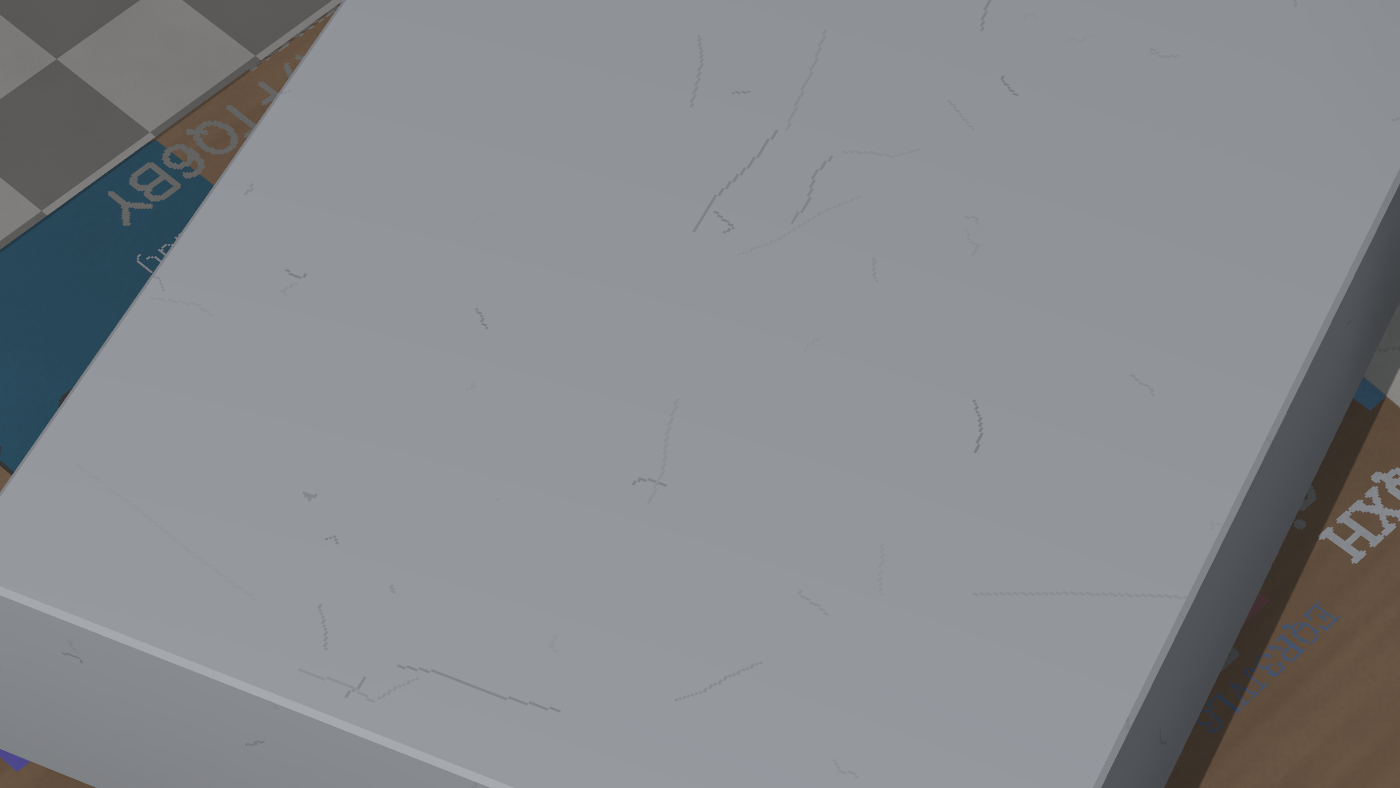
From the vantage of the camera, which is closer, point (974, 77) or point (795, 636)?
point (795, 636)

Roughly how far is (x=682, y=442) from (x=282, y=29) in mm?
1213

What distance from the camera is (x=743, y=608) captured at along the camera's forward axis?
60.3 cm

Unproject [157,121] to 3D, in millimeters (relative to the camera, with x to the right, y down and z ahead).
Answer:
(-207, -104, 1785)

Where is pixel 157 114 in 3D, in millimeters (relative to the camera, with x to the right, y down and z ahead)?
(-207, -107, 1787)

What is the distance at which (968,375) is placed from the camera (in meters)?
0.63

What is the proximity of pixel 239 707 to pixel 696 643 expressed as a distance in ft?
0.19

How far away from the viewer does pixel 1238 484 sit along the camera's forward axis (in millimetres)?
615

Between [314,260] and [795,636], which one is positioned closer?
[795,636]

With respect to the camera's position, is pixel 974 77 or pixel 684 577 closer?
pixel 684 577

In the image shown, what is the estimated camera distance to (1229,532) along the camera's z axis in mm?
613

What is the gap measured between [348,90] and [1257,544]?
0.14 m

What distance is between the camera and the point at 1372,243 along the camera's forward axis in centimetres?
64.3

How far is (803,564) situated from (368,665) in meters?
0.06

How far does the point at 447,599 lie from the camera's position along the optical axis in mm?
605

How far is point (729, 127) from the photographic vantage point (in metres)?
0.65

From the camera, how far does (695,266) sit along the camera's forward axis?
2.096 ft

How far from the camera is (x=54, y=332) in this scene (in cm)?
68.6

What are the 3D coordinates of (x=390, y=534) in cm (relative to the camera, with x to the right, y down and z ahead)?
(-4.0, 1.8, 61.1)

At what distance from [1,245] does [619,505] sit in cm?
116.3

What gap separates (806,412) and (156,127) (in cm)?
118.6
